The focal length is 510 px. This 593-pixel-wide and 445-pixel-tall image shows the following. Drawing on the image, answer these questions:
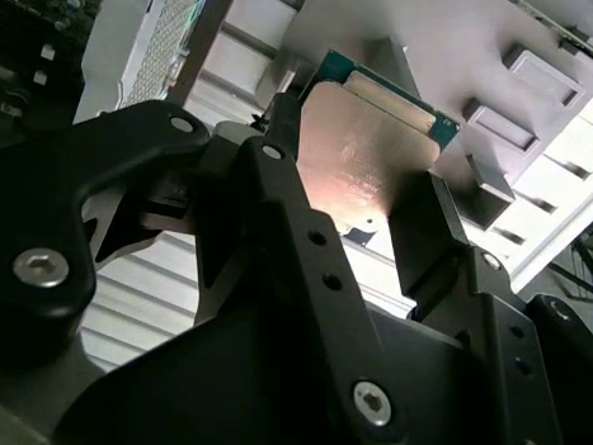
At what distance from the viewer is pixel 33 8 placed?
0.33 m

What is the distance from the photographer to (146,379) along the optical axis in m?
0.06

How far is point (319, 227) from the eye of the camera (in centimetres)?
8.9

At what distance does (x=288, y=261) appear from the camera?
0.266 ft

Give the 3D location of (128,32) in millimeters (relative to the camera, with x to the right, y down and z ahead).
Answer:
(-64, -73, 190)

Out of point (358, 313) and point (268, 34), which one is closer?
point (358, 313)

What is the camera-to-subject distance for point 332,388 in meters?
0.06

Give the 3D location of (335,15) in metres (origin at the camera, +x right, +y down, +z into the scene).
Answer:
(0.027, -0.142, 0.337)

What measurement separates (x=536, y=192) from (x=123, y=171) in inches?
15.80

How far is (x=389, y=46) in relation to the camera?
1.106 ft

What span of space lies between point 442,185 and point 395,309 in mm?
374

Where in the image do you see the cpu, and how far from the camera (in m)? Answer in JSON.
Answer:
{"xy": [371, 156], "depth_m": 0.148}

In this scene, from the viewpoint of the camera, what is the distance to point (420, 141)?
14.4 cm

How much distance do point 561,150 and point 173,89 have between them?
0.997 ft

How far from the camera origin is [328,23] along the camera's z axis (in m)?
0.34

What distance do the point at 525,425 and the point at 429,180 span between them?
0.278ft

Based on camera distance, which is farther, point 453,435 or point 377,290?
point 377,290

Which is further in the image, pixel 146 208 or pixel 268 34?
pixel 268 34
